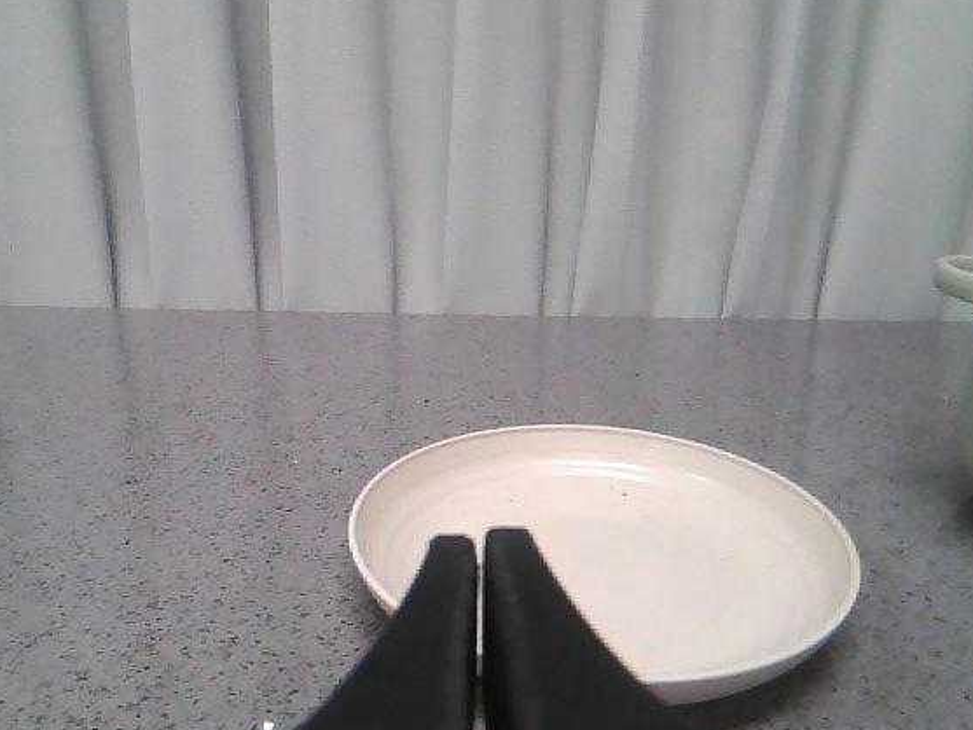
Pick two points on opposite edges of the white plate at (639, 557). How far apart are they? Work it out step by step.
True size ≈ 19.4 cm
Opposite edges: (377, 473), (839, 622)
Apparent size = sqrt((839 - 377)^2 + (622 - 473)^2) = 485 px
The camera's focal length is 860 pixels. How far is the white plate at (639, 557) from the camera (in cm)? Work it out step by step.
Depth = focal length * true size / apparent size = 860 * 19.4 / 485 = 34.4 cm
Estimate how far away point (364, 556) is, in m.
0.336
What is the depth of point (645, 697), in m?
0.077
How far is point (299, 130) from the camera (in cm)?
70.4
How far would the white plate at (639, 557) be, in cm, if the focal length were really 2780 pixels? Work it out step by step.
Depth = focal length * true size / apparent size = 2780 * 19.4 / 485 = 111.2 cm
